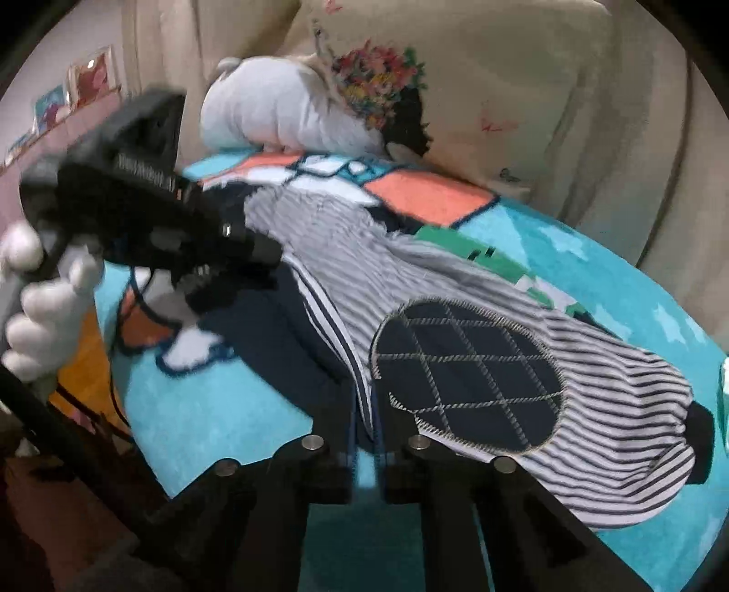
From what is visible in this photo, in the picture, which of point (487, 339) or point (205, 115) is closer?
point (487, 339)

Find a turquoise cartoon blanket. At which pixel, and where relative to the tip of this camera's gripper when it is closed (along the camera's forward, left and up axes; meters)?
(219, 410), offset (-0.002, 0.075, -0.015)

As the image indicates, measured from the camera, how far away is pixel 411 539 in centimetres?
8.7

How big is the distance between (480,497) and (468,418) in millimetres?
52

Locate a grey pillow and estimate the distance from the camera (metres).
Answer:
[283,114], 0.334 metres

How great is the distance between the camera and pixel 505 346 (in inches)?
5.47

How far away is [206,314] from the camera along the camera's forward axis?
17.1 cm

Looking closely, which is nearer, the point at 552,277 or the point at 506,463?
the point at 506,463

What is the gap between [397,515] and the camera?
95 millimetres

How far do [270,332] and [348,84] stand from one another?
312 millimetres

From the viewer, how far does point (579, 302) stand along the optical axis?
16.9 cm

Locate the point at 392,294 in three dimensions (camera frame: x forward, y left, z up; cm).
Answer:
(16.8, -1.9, 1.1)

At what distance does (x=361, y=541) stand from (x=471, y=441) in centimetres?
6.4

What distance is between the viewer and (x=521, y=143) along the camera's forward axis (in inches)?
8.35

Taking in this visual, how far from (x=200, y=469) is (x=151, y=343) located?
0.335ft

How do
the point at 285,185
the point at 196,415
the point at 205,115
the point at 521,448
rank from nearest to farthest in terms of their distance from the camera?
1. the point at 521,448
2. the point at 196,415
3. the point at 285,185
4. the point at 205,115

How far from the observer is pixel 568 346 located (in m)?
0.130

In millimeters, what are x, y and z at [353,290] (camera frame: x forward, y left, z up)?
(170, 4, 13)

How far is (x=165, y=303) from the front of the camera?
0.182m
